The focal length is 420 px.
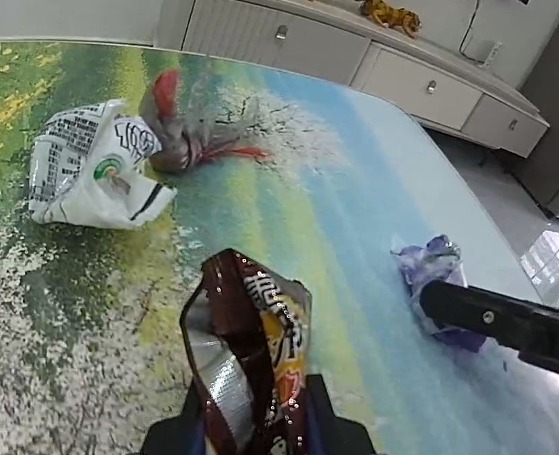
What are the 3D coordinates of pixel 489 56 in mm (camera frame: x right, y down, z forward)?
(1011, -848, 1720)

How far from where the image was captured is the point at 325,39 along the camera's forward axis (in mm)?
1204

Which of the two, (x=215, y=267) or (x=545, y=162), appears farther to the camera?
(x=545, y=162)

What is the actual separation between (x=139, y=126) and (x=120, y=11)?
52.65 inches

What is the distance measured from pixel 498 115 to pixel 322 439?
191.3 cm

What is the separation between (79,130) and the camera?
18.1 centimetres

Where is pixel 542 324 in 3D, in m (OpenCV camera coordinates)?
(0.094, 0.031, 0.124)

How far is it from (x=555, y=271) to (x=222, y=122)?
166.3cm

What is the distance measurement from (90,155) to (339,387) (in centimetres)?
13.6

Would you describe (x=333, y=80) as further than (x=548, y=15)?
No

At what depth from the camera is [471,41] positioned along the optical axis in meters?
1.66

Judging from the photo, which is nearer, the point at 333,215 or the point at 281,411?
the point at 281,411

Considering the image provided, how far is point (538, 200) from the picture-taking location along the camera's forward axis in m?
1.86

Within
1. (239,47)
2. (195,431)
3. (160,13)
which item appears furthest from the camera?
(160,13)

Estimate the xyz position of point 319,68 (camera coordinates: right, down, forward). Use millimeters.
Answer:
(132, -515, 1278)

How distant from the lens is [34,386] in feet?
0.38

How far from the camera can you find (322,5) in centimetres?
122.7

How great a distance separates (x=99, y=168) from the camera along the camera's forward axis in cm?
13.5

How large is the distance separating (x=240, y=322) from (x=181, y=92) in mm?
240

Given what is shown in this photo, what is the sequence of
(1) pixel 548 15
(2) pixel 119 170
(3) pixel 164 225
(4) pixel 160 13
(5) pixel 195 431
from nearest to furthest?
(5) pixel 195 431 → (2) pixel 119 170 → (3) pixel 164 225 → (4) pixel 160 13 → (1) pixel 548 15

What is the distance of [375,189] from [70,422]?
0.24 meters

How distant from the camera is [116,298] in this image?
155 millimetres

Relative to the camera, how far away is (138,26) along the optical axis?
1.26 metres
